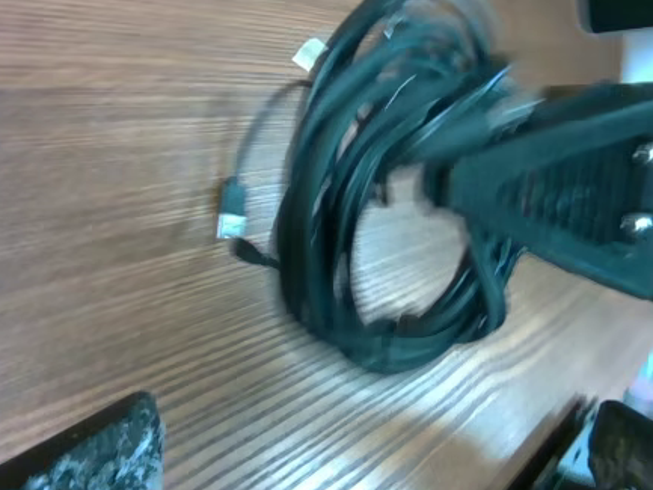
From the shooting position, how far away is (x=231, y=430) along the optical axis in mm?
253

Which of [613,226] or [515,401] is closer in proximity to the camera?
[613,226]

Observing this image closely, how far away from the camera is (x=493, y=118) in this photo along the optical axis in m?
0.151

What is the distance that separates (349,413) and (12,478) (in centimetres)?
25.4

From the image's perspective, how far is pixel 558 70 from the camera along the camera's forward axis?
54.7 centimetres

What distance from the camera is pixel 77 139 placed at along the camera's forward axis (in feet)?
0.729

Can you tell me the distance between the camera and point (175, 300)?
242 mm

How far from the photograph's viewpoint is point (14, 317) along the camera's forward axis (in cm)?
20.2

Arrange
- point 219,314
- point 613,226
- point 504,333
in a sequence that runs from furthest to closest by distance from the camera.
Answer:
point 504,333
point 219,314
point 613,226

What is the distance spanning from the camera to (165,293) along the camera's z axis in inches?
9.40

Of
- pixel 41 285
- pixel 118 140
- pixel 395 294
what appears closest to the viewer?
pixel 41 285

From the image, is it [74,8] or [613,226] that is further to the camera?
[74,8]

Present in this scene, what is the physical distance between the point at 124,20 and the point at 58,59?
38mm

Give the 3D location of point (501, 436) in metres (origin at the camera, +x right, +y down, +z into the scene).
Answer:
(0.151, 0.166, 0.406)

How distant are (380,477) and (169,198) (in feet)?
0.709

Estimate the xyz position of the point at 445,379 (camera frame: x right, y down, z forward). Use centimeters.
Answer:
(9.1, 10.3, 36.5)

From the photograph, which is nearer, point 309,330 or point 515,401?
point 309,330

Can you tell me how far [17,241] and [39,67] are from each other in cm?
7.3

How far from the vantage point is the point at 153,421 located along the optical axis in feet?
0.320

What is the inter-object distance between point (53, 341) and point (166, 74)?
133mm

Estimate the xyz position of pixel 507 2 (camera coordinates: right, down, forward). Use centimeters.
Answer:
(18.5, -24.8, 48.0)

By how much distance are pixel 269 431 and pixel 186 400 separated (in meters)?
0.051

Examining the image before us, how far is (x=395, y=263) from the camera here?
34.1cm
